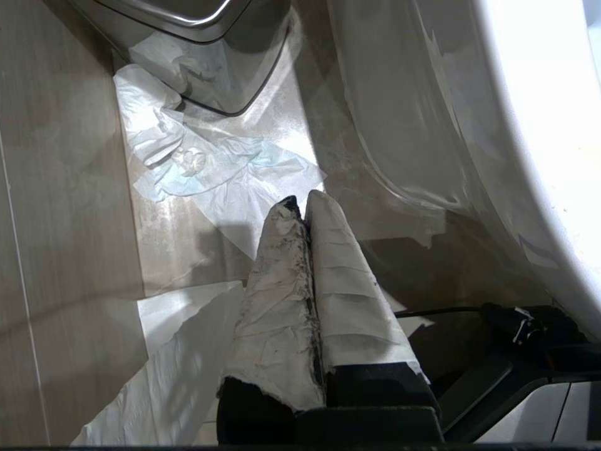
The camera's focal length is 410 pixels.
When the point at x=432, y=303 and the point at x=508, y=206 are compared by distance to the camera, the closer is the point at x=508, y=206.
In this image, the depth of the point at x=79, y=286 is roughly forty-two centimetres.
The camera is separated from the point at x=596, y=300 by twenty-one centimetres.
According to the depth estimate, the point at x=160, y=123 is fifty-eight centimetres from the camera.
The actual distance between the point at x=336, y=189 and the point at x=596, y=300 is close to forty-four centimetres.
